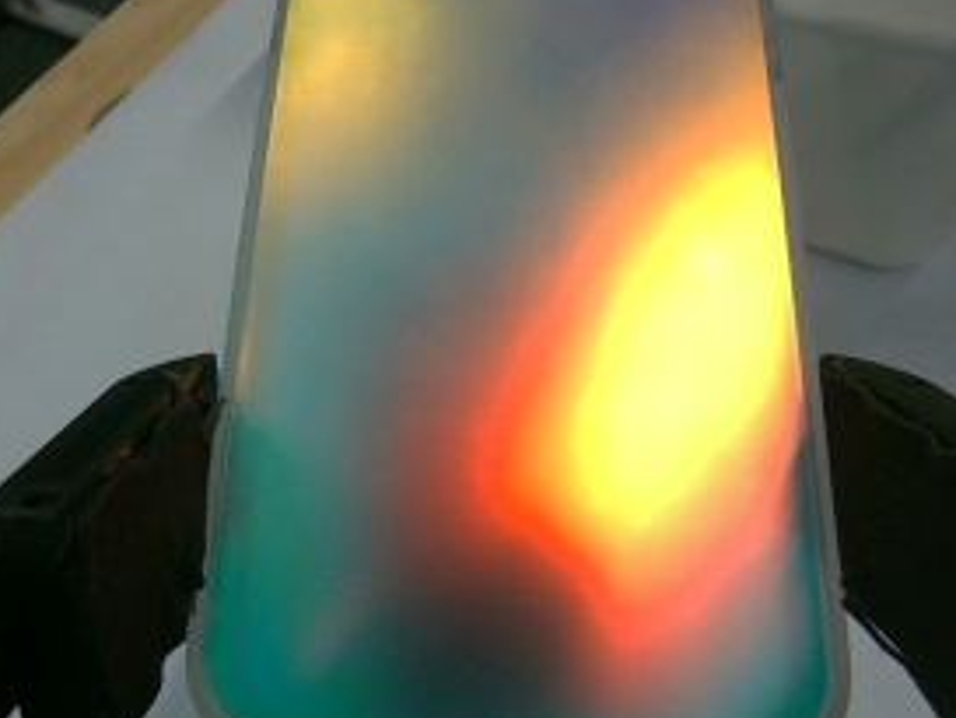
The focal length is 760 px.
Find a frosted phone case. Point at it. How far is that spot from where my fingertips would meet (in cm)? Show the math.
Where the fingertips would meet: at (506, 426), depth ≈ 11.4 cm
Frosted phone case: at (520, 541), depth ≈ 9.1 cm
Forward = object depth − fingertip depth = 9.1 − 11.4 = -2.3 cm
Right of the fingertips ≈ 0.0 cm
Down from the fingertips ≈ 1.2 cm
Distance = √(forward² + right² + down²) = √((-2.3)² + 0.0² + 1.2²) = 2.6 cm
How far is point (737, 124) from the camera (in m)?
0.105
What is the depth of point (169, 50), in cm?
43.8
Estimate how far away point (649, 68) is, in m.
0.111
